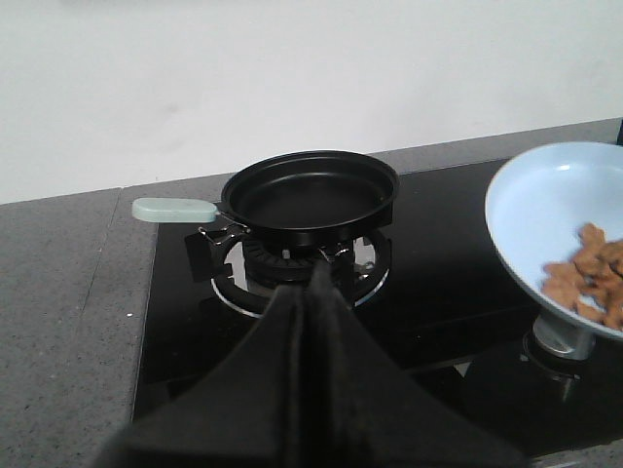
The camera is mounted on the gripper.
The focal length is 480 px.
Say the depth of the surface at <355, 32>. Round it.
0.65 meters

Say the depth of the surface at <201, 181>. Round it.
0.69 meters

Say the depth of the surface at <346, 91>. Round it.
0.69 meters

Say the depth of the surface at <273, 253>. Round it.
0.44 meters

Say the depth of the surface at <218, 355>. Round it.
0.38 meters

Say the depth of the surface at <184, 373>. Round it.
0.37 meters

